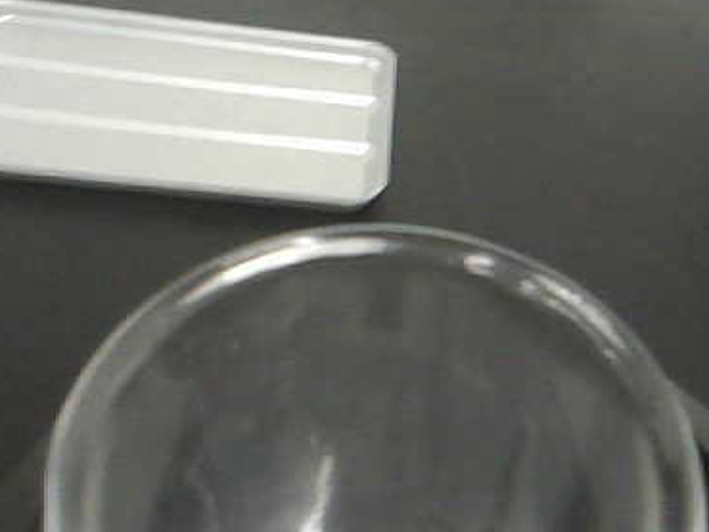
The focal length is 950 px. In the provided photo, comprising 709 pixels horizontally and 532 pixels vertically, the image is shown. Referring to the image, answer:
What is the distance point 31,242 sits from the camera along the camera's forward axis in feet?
1.326

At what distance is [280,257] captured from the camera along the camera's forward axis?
0.113m

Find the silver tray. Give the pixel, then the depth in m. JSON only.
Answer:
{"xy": [144, 102], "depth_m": 0.483}

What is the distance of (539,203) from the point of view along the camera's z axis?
457mm

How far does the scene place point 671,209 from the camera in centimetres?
46.3

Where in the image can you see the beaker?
(372, 437)

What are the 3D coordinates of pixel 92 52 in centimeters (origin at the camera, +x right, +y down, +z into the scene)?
(-14.2, -11.6, 51.3)

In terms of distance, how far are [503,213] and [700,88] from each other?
0.187 meters

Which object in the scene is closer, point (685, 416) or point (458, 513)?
point (685, 416)

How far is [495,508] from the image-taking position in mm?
118

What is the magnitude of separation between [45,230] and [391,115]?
0.180 meters

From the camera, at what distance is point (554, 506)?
0.364 ft

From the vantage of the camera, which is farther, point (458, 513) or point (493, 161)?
point (493, 161)

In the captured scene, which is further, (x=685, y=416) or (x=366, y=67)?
(x=366, y=67)

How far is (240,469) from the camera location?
0.117 meters

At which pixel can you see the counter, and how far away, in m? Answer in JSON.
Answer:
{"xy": [621, 190], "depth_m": 0.471}

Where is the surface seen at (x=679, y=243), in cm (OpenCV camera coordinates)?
(15.2, -1.0, 44.4)

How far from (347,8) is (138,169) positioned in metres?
0.208

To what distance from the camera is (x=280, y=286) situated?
113mm

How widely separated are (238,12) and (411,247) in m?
0.485
